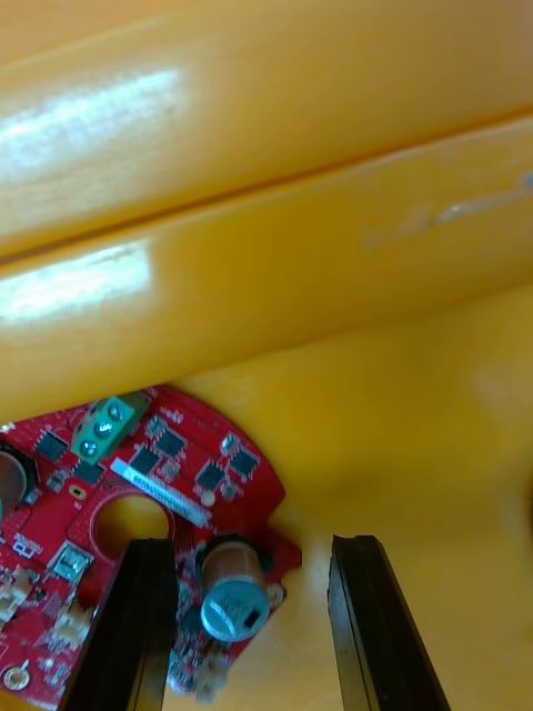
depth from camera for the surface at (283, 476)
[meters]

0.115 metres

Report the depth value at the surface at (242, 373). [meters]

0.109 metres

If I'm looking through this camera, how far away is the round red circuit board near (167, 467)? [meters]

0.109 metres

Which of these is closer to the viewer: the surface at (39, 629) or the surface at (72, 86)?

The surface at (72, 86)

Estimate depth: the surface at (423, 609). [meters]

0.125 metres

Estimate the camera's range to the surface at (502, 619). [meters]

0.126 metres

